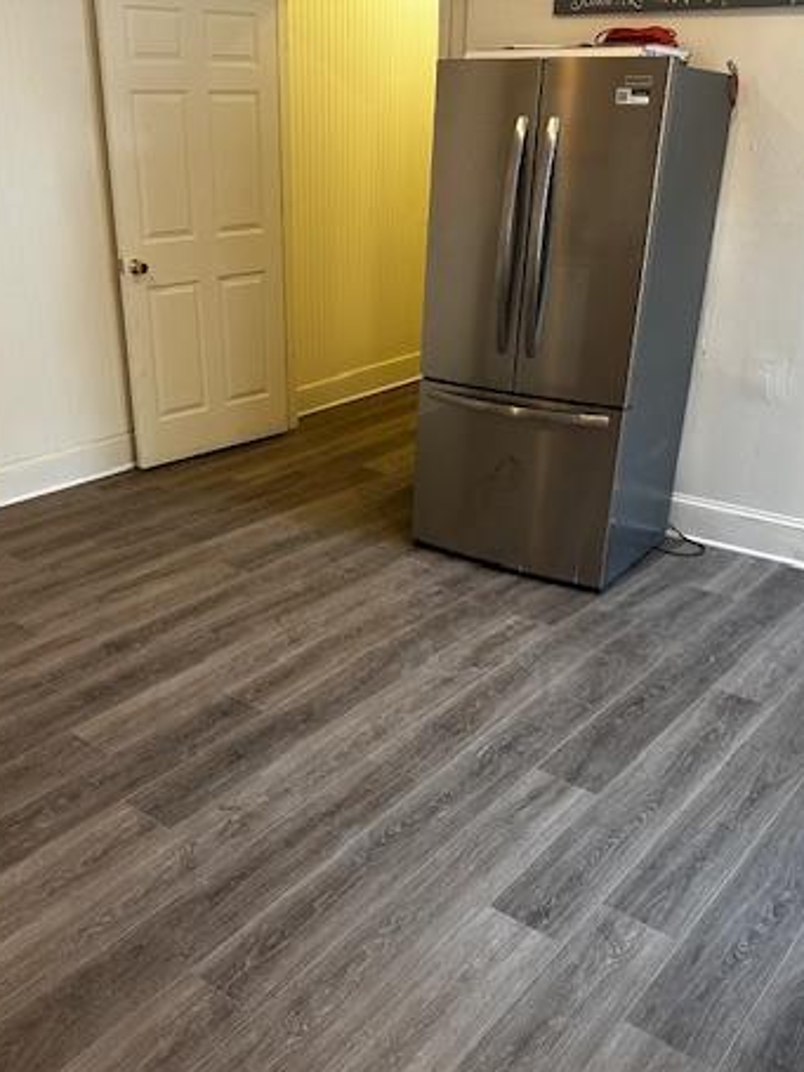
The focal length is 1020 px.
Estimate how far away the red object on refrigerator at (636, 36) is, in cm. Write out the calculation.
Edges: (594, 37), (677, 38)
Actual size ≈ 27.8 cm
Size in the image = √((677 - 594)² + (38 - 37)²) = 83 px
Depth = focal length × actual size / size in the image = 1020 × 27.8 / 83 = 341.6 cm
